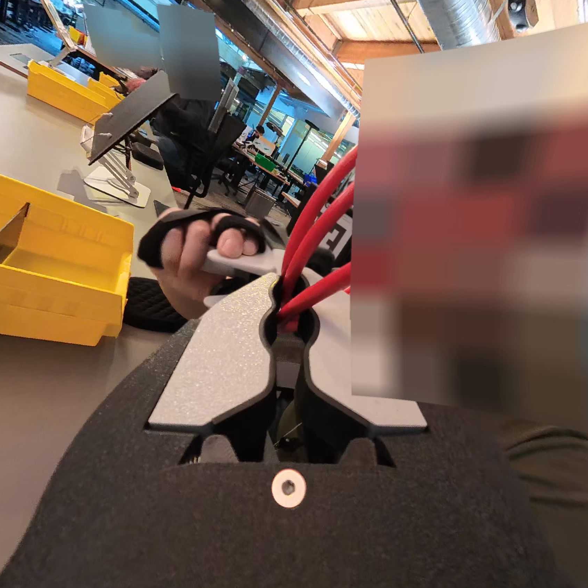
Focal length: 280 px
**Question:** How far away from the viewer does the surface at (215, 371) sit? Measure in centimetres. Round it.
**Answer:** 8 cm.

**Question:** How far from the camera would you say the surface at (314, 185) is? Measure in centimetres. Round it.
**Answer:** 227 cm.

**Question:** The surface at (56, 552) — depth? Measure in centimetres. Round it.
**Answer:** 4 cm.

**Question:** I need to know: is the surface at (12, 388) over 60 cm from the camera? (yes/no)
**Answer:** No.

